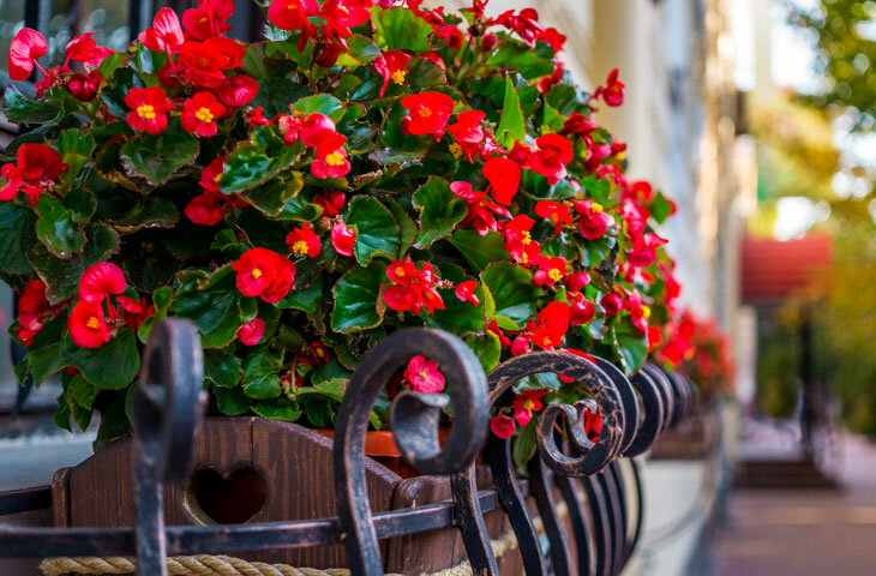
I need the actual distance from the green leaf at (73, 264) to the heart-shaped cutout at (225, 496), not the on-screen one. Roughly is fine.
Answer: 207 mm
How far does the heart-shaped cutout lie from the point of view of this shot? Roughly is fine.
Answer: 1088 mm
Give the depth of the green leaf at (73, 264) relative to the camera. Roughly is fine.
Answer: 1031 mm
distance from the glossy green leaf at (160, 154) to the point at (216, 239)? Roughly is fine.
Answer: 76 mm
